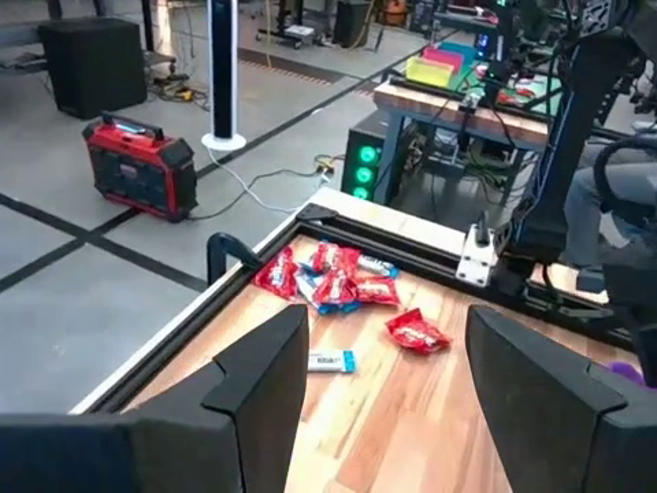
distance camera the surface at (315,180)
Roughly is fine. 2.9 m
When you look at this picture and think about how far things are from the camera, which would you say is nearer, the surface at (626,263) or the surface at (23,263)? The surface at (626,263)
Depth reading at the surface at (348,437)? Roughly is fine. 0.5 m
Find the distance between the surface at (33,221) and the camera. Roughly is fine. 2.2 m
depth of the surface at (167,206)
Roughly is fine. 2.2 m
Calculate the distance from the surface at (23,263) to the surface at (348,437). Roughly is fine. 2.0 m
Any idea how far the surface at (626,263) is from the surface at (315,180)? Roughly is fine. 2.6 m
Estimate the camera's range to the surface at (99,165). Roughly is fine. 2.3 m
